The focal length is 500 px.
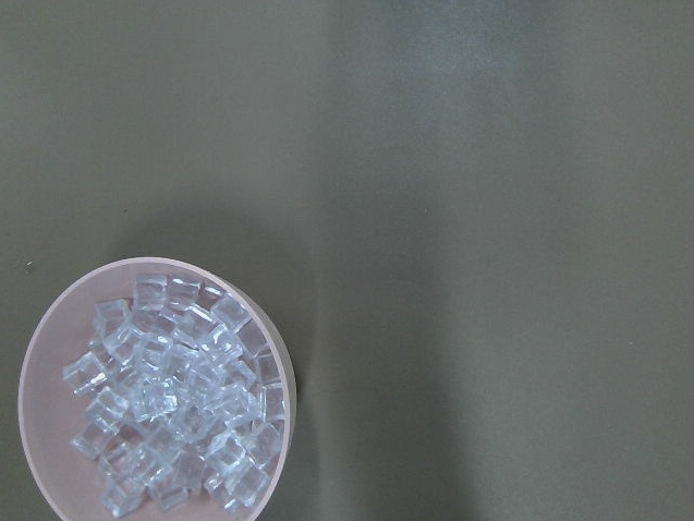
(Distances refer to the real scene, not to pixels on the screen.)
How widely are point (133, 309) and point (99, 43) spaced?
0.257 meters

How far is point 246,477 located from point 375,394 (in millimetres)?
113

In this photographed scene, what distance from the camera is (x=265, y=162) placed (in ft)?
1.383

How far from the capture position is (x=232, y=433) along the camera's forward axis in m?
0.358

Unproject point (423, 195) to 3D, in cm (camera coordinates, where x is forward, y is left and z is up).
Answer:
(39.3, -6.0, 5.1)

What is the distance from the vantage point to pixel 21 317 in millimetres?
468

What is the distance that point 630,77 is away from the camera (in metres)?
0.364

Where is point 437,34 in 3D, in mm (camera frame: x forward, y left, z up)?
(395, -71, 178)

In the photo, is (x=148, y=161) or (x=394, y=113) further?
(x=148, y=161)

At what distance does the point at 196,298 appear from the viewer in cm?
37.2

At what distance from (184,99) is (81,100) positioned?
4.14 inches

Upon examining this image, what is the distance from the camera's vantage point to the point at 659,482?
1.152 ft

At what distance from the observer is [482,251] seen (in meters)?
0.382

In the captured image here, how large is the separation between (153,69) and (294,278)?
0.750 feet

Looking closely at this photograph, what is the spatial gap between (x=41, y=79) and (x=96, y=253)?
6.96 inches

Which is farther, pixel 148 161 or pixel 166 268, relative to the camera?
pixel 148 161

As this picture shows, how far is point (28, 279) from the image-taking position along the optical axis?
18.42 inches

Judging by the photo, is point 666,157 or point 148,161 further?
point 148,161

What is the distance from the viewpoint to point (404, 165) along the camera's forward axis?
39.7cm

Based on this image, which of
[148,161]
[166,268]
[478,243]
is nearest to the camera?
[166,268]

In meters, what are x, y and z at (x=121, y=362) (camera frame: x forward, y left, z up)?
(0.373, 0.167, -0.075)

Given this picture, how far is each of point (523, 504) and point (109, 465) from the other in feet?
1.010

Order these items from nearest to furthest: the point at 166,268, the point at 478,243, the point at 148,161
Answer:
the point at 166,268, the point at 478,243, the point at 148,161
